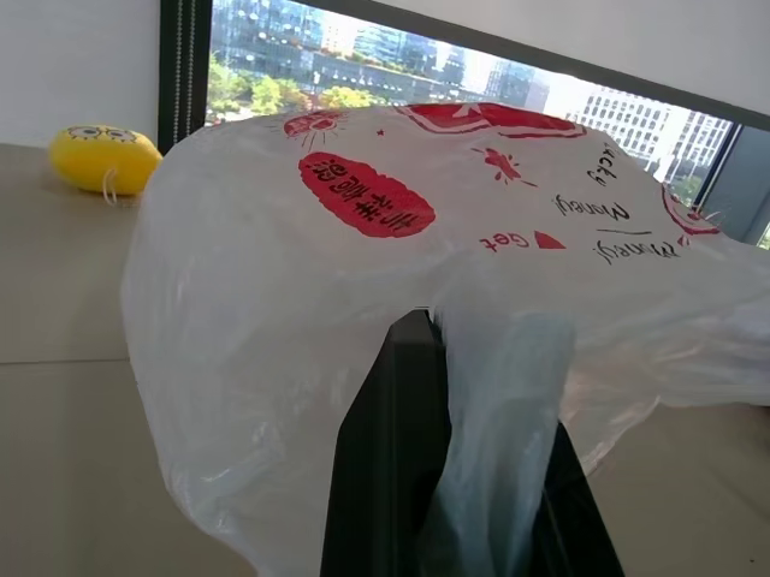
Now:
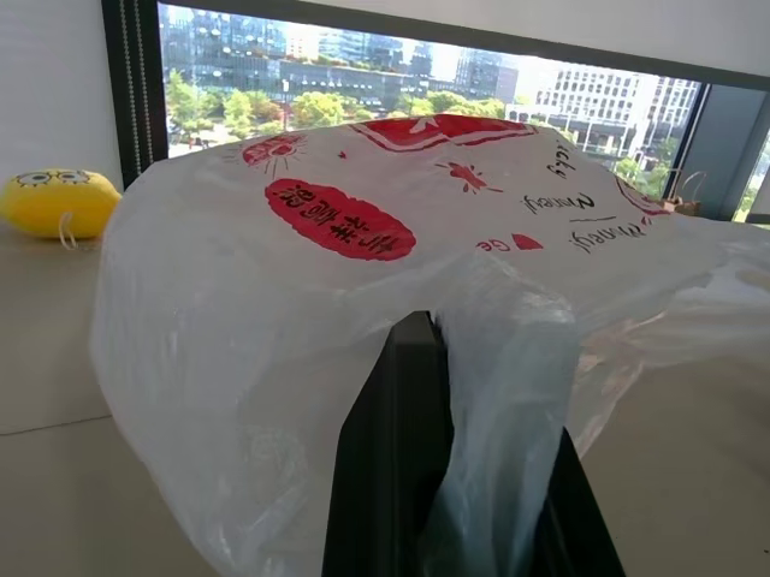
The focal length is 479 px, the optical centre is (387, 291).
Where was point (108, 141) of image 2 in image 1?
[151, 108]
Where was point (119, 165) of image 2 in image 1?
[157, 134]
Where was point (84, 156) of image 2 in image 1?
[126, 120]
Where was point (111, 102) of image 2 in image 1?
[158, 71]
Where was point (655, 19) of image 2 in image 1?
[692, 56]
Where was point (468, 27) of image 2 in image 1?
[509, 41]
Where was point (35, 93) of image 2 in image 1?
[89, 53]
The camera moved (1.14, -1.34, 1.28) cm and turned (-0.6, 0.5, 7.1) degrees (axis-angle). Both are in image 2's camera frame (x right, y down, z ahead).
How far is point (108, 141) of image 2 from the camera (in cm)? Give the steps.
Match in image 1: (151, 108)
Lens distortion: small
Without the rotation = (151, 108) rotated by (0.6, -0.5, -7.1) degrees = (124, 133)
Parallax in x = 124 - 108 = 16 px
Pixels from centre = 124 - 387 = -263 px
Depth = (focal length · move right - pixels from centre · move ahead) / parallax = (479 · 1.14 - (-263) · 1.28) / 16 = (546.06 - (-336.64)) / 16 = 882.7 / 16 = 55.2 cm
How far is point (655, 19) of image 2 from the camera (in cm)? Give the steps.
Match in image 1: (692, 56)
Lens distortion: small
Without the rotation = (692, 56) rotated by (0.6, -0.5, -7.1) degrees = (656, 15)
Parallax in y = 15 - 19 = -4 px, too small to triangulate
Estimated depth ≈ 89.3 cm
